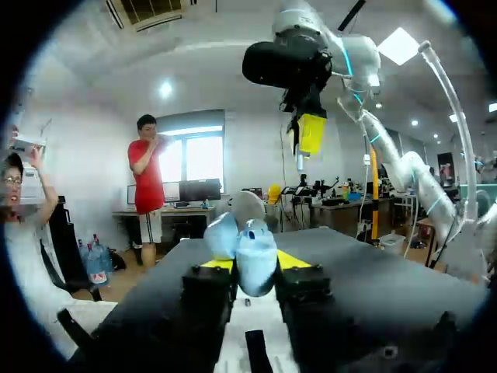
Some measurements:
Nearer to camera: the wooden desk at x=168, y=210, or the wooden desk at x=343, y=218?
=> the wooden desk at x=343, y=218
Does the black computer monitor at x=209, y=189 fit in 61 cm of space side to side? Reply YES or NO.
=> YES
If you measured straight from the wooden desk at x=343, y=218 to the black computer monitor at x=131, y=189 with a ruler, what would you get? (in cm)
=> 309.9 cm
